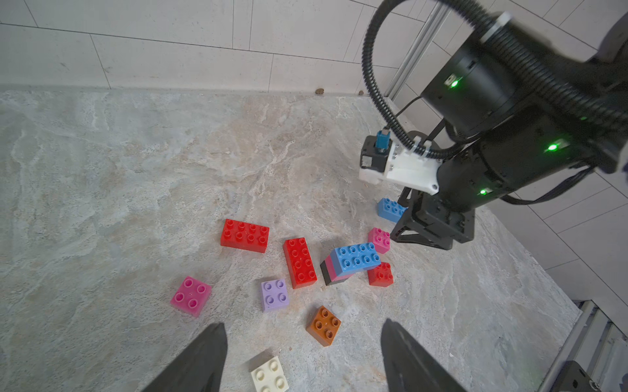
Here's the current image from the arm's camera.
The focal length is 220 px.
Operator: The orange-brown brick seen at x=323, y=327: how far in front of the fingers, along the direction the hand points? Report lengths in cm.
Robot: 11.5 cm
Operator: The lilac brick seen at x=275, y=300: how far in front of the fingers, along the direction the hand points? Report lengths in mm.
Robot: 128 mm
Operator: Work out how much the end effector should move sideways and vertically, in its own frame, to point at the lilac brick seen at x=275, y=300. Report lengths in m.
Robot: 0.036 m to the left; 0.130 m down
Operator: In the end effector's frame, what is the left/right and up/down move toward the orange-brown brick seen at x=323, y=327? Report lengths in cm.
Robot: 2.3 cm to the right; 16.0 cm down
